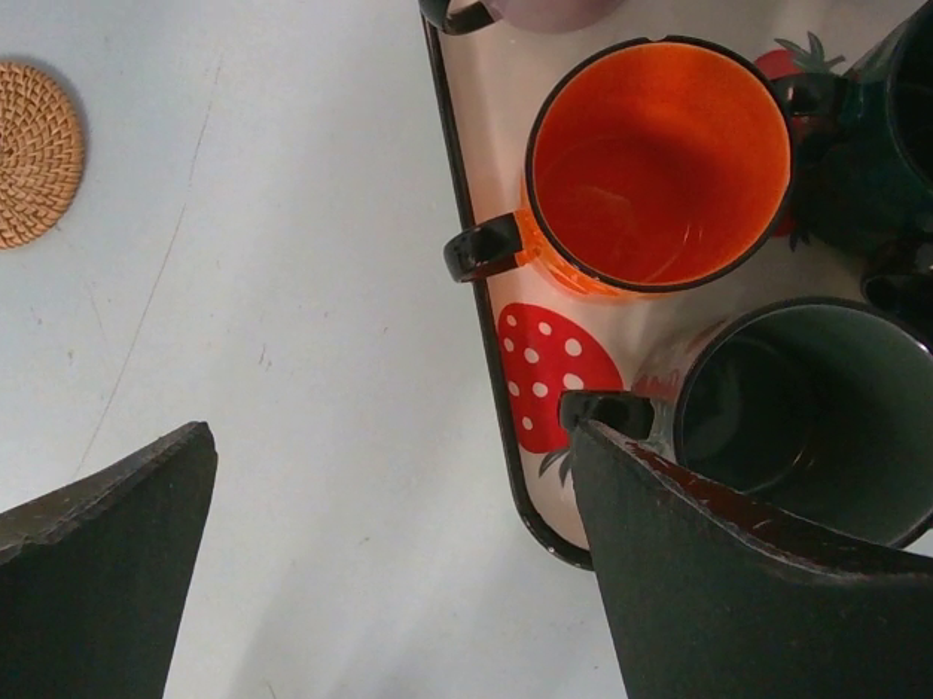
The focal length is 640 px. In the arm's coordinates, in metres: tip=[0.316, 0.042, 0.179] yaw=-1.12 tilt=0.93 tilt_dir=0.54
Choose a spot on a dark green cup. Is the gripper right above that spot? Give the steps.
Dark green cup: at (822, 418)
Going straight down, the gripper lands at: (433, 406)
Gap right in the picture ≈ 0.171 m
Gap up in the picture ≈ -0.004 m
Picture right, in the arm's axes = (cos(yaw), sin(yaw)) = (cos(-1.12), sin(-1.12)) = (0.436, -0.900)
Picture up, in the arm's axes = (-sin(yaw), cos(yaw)) = (0.900, 0.436)
Move = gap right × picture right + gap up × picture up = 0.171 × (0.436, -0.900) + (-0.004) × (0.900, 0.436) = (0.071, -0.156) m
Target = tip + move = (0.316, 0.042) + (0.071, -0.156) = (0.387, -0.114) m
Distance to move = √(0.071² + (-0.156)²) = 0.171 m
Lined up (within 0.02 m)? 0.171 ≥ 0.02, so no
